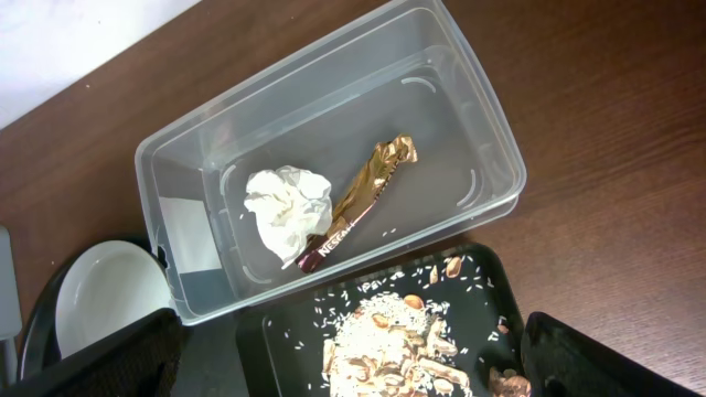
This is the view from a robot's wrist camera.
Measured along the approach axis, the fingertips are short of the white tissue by 25.0 centimeters.
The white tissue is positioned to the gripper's left.
